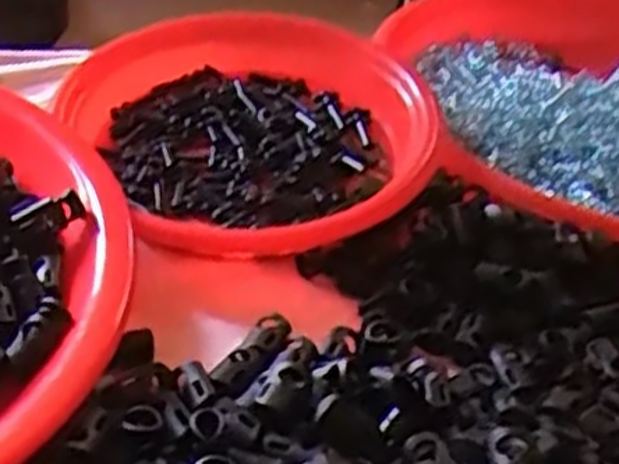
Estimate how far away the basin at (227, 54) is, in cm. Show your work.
Edge pixels: (60, 119), (428, 92)
Real size ≈ 16.0 cm
Size in pixels = √((428 − 60)² + (119 − 92)²) = 369 px
Focal length ≈ 990 px
Distance from the camera = focal length × real size / size in pixels = 990 × 16.0 / 369 = 42.9 cm
